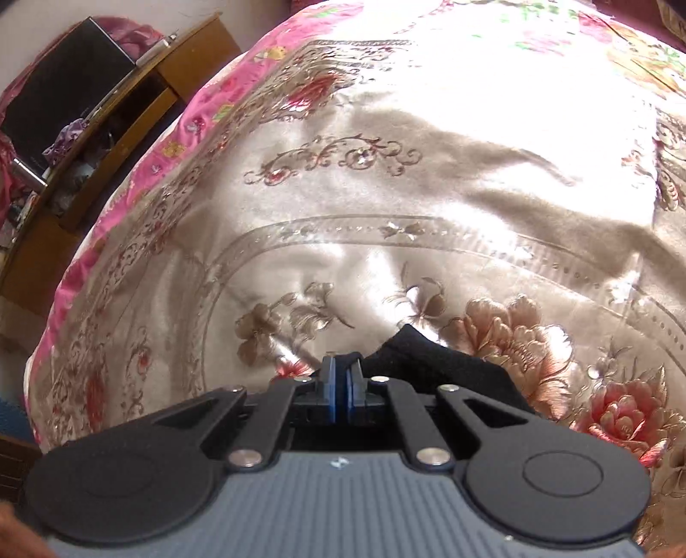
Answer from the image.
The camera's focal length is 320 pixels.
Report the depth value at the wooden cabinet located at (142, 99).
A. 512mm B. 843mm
B.
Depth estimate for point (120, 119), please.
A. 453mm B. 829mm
B.
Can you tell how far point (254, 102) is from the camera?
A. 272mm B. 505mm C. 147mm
B.
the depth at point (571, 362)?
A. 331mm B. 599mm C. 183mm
C.
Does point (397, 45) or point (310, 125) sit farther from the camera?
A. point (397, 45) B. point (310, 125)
A.
